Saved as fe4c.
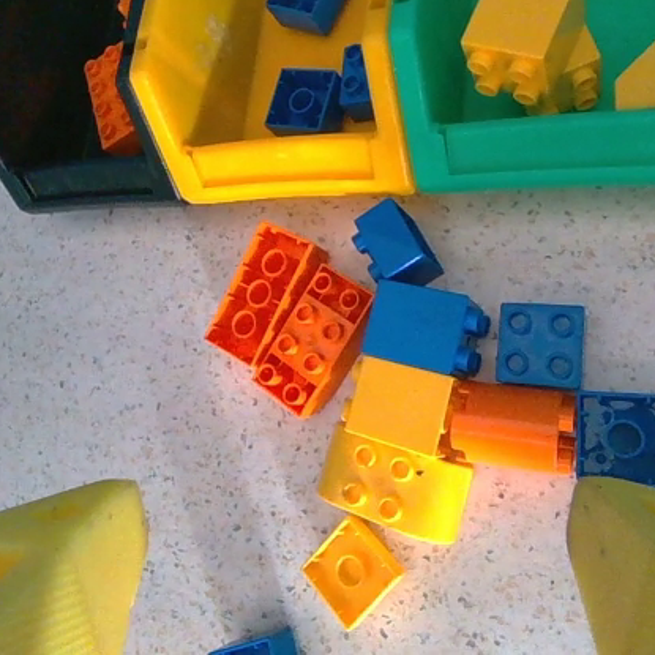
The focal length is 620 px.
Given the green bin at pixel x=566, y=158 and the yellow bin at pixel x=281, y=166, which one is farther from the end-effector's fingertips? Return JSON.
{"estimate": "yellow bin"}

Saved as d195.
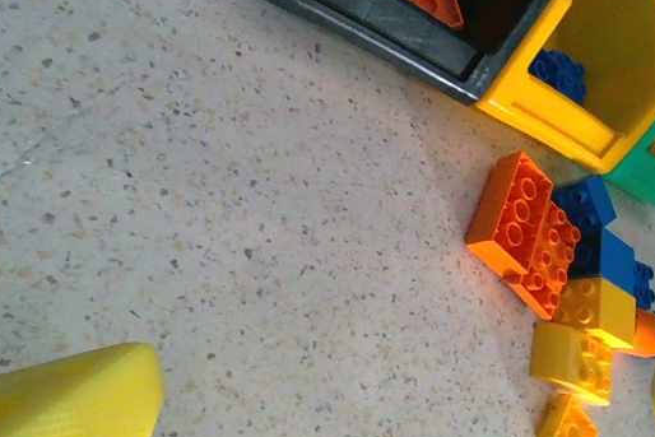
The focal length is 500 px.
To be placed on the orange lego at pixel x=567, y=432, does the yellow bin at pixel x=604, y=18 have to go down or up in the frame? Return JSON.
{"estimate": "down"}

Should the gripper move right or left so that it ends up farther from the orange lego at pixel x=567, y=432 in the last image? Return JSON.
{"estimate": "left"}

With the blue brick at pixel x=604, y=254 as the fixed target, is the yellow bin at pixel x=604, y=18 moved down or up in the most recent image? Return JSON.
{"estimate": "down"}

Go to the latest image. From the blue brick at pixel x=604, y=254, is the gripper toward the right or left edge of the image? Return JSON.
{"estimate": "left"}

